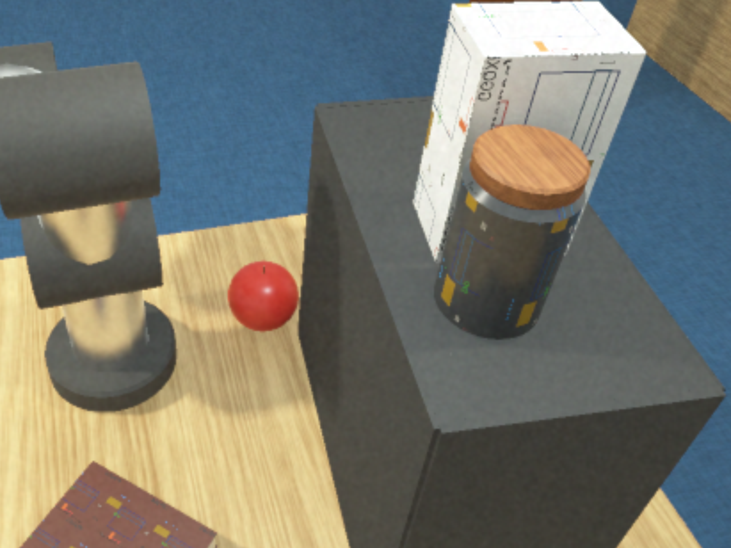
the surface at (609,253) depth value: 0.578 m.
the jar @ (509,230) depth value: 0.433 m.
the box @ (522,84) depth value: 0.452 m.
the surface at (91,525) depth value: 0.678 m.
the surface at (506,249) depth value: 0.443 m.
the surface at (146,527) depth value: 0.685 m.
